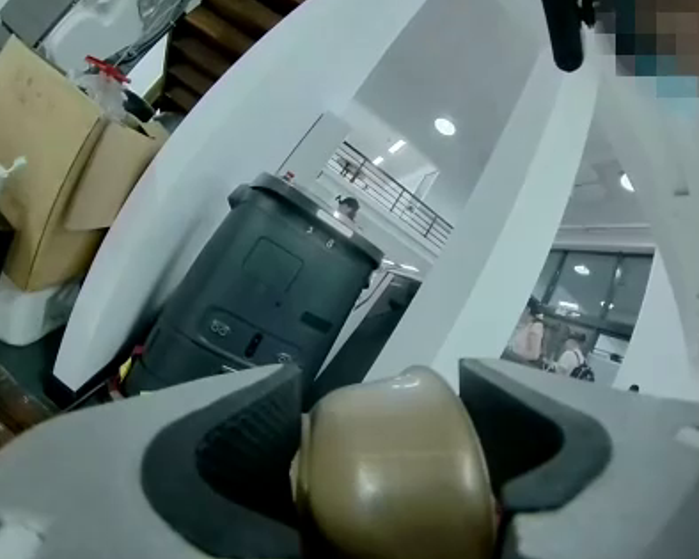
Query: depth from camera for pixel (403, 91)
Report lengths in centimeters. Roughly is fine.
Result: 437 centimeters
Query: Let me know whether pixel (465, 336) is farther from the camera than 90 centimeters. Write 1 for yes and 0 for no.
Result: 0
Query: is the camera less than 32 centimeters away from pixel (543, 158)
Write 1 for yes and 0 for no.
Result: 0
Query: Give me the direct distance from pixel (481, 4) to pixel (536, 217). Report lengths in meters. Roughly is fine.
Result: 4.00 meters
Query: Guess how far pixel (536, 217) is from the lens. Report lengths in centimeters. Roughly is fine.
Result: 65 centimeters
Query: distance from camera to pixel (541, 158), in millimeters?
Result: 627 millimeters
